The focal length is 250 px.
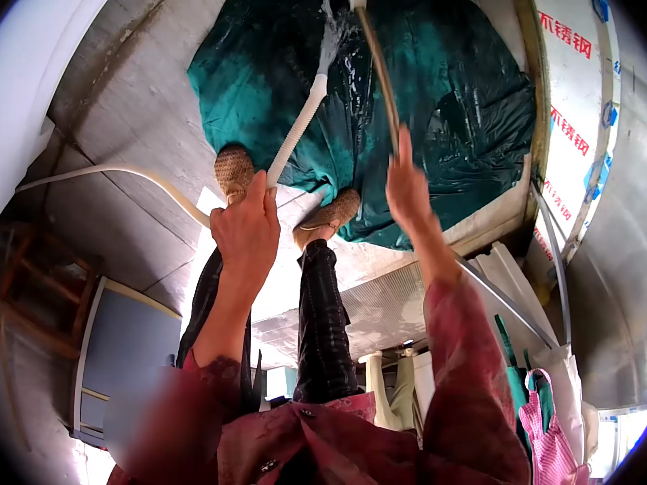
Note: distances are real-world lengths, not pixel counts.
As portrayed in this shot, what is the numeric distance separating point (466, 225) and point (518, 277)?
1.059 feet

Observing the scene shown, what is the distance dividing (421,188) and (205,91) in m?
0.423

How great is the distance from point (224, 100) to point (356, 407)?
2.026 feet

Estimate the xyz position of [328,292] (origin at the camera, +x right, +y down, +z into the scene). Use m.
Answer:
(0.012, 0.113, 0.555)

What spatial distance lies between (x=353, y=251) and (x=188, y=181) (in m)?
0.555

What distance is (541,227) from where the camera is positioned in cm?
73.2

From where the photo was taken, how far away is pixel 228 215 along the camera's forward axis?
259mm

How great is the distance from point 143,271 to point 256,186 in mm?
772

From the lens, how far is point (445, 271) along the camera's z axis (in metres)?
0.278

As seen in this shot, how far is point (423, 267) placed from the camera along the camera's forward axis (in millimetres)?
313

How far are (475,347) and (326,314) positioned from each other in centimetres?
35.4

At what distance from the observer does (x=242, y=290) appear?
25.1 centimetres

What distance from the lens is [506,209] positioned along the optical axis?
782 mm

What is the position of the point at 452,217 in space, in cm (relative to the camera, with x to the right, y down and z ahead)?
(45.7, -8.8, 79.0)

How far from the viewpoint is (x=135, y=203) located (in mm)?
549

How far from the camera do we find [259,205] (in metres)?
0.264

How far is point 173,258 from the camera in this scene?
0.739 metres

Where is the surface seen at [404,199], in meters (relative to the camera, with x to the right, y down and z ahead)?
(0.119, -0.063, 0.347)
